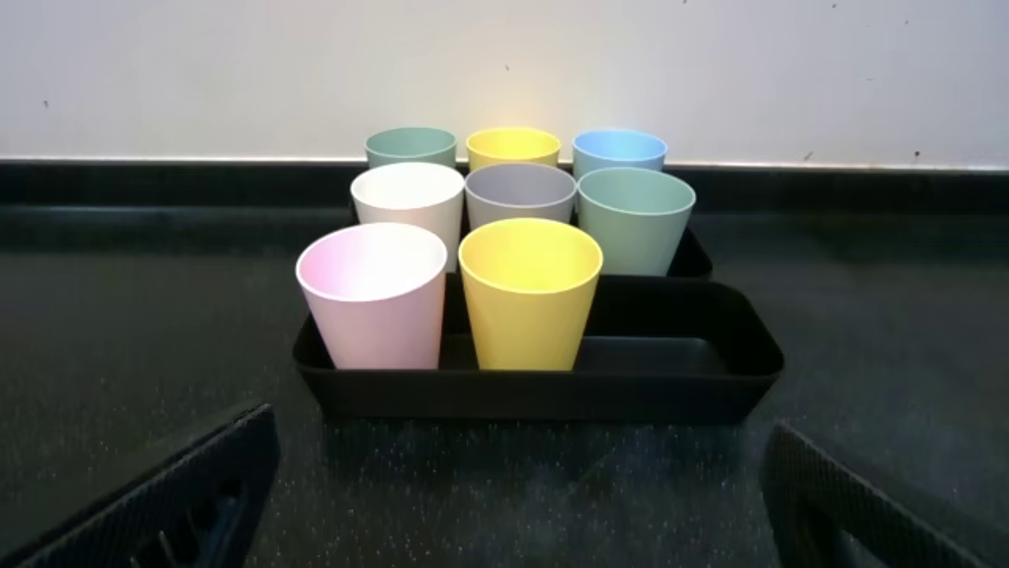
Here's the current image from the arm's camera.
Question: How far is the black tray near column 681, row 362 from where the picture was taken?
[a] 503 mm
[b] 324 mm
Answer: [b]

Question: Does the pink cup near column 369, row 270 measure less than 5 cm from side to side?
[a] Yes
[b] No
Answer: [b]

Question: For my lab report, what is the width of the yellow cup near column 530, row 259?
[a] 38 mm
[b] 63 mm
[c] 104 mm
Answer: [b]

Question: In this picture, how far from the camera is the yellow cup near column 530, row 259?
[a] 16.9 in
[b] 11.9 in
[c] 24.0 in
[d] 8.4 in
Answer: [b]

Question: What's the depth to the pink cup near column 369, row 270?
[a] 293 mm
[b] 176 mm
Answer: [a]

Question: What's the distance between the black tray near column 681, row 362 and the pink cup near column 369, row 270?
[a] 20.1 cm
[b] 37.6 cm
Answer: [a]

